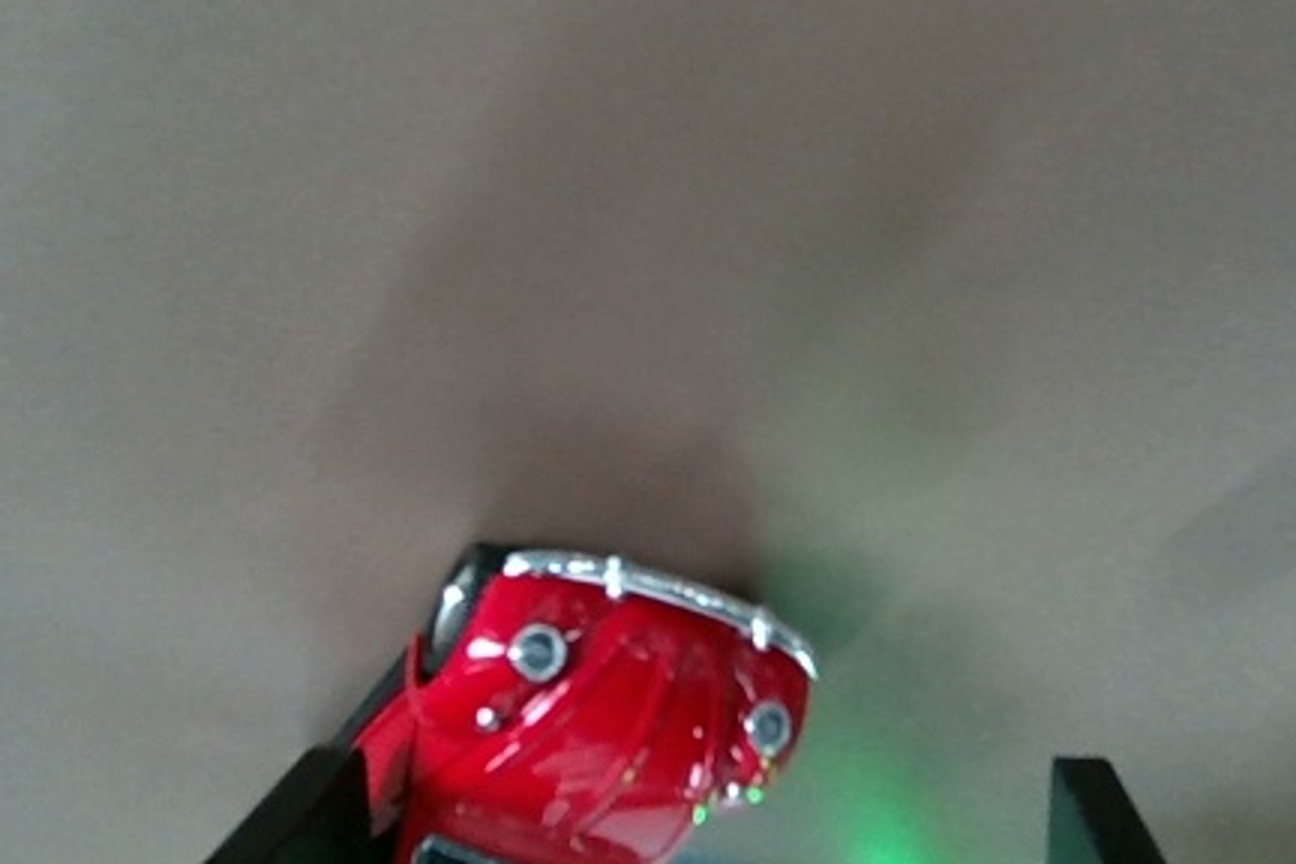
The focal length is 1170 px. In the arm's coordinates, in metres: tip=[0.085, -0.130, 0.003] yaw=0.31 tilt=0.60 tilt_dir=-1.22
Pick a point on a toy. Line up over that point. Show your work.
Toy: pixel (583, 787)
Going straight down, the gripper lands at: (720, 683)
Gap right in the image ≈ -0.016 m
Gap up in the image ≈ 0.023 m (as if seen from straight overhead; perspective puts the point's pixel below the landing spot)
Image right, in the arm's axes = (cos(yaw), sin(yaw)) = (cos(0.31), sin(0.31)) = (0.952, 0.305)
Image up, in the arm's axes = (-sin(yaw), cos(yaw)) = (-0.305, 0.952)
Move = gap right × image right + gap up × image up = -0.016 × (0.952, 0.305) + 0.023 × (-0.305, 0.952) = (-0.022, 0.017) m
New position = tip + move = (0.085, -0.130) + (-0.022, 0.017) = (0.063, -0.113) m
Distance to move = √((-0.022)² + 0.017²) = 0.028 m
Already lined up (within 0.02 m)? 0.028 ≥ 0.02, so no
